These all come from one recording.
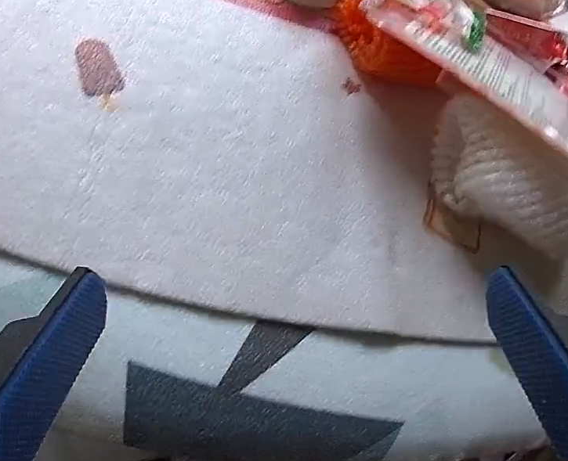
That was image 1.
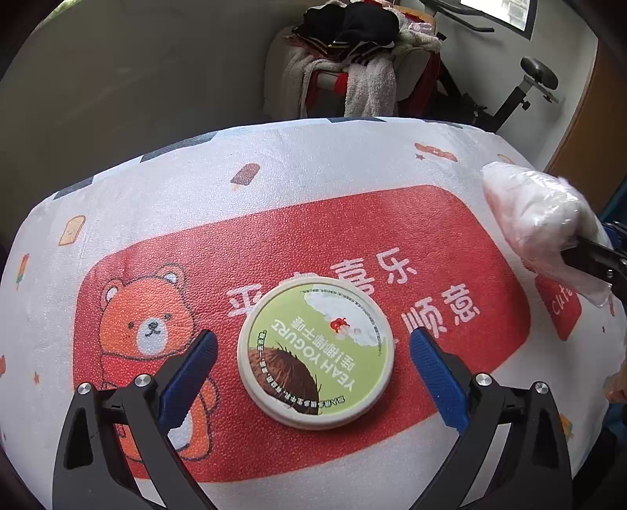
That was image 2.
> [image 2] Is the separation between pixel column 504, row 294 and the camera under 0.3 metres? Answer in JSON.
{"answer": true}
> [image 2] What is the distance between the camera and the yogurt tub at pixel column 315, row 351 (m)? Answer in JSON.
{"answer_m": 0.114}
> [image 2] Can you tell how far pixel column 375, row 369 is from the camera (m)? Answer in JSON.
{"answer_m": 0.110}
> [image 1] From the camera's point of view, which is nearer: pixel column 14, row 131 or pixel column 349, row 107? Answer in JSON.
{"answer": "pixel column 14, row 131"}
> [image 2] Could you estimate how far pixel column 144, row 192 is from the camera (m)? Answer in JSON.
{"answer_m": 0.201}
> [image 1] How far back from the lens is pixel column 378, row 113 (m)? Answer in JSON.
{"answer_m": 0.266}
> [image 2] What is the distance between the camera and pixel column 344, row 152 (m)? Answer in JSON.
{"answer_m": 0.244}
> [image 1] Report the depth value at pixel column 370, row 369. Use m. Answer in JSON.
{"answer_m": 0.206}
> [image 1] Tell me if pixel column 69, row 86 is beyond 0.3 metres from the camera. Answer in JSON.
{"answer": false}
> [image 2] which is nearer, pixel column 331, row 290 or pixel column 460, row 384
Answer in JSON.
{"answer": "pixel column 460, row 384"}
